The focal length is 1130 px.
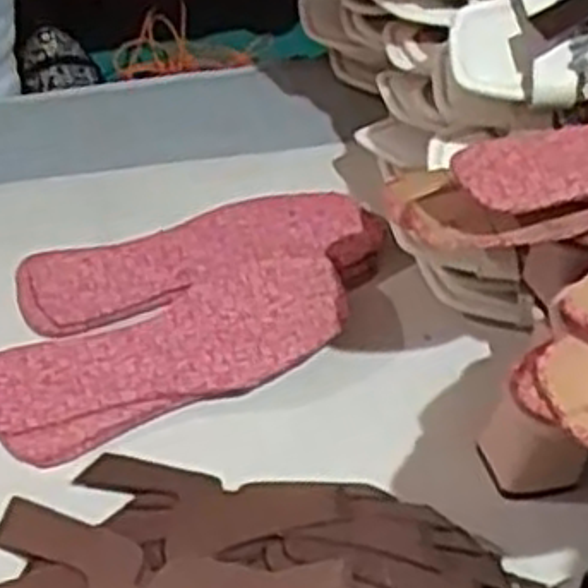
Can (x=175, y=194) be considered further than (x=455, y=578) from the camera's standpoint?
Yes

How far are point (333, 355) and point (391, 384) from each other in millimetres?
42

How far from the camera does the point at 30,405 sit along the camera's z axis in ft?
2.215

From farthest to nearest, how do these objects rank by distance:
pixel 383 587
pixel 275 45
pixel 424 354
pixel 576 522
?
pixel 275 45 > pixel 424 354 > pixel 576 522 > pixel 383 587

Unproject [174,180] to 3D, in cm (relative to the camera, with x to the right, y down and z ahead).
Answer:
(-9.2, -8.6, 85.8)

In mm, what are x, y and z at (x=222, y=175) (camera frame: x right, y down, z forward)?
(-55, -91, 863)

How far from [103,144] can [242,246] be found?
0.543 ft

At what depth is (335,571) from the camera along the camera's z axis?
56.5 cm

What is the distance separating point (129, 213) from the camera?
824mm

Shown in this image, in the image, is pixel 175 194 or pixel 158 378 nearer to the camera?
pixel 158 378

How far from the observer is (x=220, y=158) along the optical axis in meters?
0.880

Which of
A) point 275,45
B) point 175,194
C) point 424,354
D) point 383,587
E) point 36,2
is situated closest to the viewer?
point 383,587

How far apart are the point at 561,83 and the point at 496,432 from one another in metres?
0.210

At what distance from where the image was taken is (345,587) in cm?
56.0

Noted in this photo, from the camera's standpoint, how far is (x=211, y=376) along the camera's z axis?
0.701 meters

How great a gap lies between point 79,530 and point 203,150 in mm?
364

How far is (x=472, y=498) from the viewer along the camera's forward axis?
67.8cm

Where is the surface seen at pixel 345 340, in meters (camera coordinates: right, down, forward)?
(0.033, 0.030, 0.754)

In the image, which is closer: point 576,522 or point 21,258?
point 576,522

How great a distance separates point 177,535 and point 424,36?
0.396m

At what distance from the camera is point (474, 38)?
28.22 inches

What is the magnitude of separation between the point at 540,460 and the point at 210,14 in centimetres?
66.8

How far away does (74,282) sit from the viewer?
0.751 metres
